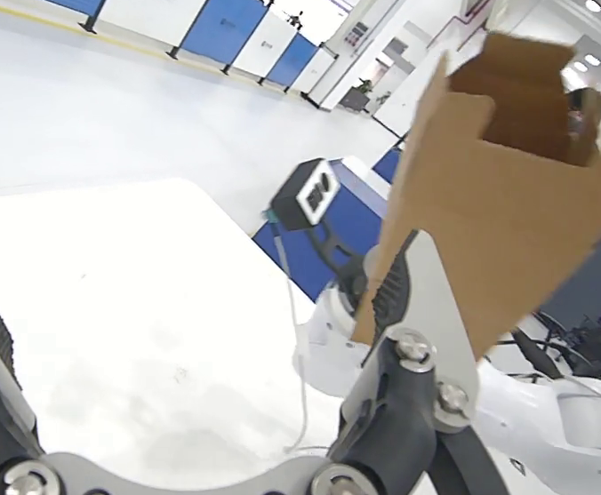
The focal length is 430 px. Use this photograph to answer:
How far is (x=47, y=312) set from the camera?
1.337ft

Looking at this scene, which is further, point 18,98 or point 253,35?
point 253,35

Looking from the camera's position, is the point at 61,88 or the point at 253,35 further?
the point at 253,35

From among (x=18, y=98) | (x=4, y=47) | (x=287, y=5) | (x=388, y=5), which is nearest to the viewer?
(x=18, y=98)

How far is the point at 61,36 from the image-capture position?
2.848m

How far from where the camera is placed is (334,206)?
4.107 ft

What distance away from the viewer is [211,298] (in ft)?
2.100

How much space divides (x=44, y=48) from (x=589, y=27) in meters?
7.434

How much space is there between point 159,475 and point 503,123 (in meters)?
0.388

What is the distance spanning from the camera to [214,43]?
5.021 metres

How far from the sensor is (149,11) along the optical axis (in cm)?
376.9

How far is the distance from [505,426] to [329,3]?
7236mm

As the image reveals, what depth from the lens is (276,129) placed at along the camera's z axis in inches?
204.40

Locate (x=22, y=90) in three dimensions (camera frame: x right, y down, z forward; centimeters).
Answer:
(-145.6, -84.4, 193.9)

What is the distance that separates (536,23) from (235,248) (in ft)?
25.858

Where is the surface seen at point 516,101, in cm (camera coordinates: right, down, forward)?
(10.7, -7.4, 24.0)

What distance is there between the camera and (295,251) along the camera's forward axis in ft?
4.293
